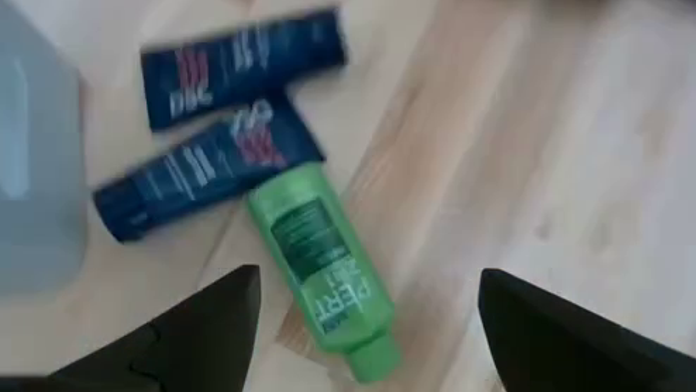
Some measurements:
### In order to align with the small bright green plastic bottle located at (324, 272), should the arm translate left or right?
left

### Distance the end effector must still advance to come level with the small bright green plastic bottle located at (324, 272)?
74 millimeters

